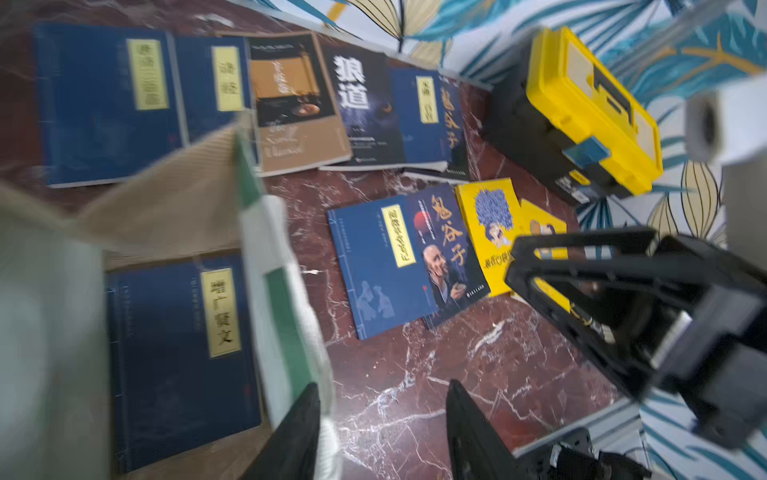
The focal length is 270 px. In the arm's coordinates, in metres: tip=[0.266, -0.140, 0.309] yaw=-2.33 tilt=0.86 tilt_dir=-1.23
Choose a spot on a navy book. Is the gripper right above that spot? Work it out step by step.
Navy book: at (185, 391)
Where the gripper would land: (278, 339)
Offset right in the picture ≈ -0.091 m
Offset up in the picture ≈ -0.046 m
Picture right, in the arm's axes = (cos(yaw), sin(yaw)) = (cos(-2.33), sin(-2.33)) = (-0.688, -0.725)
Picture up, in the arm's axes = (-sin(yaw), cos(yaw)) = (0.725, -0.688)
Move = offset right × picture right + offset up × picture up = -0.091 × (-0.688, -0.725) + (-0.046) × (0.725, -0.688) = (0.029, 0.098) m
Goal = tip + move = (0.266, -0.140) + (0.029, 0.098) = (0.295, -0.042) m
Length of the move = √(0.029² + 0.098²) = 0.102 m
Lined up (within 0.02 m)? 0.102 ≥ 0.02, so no
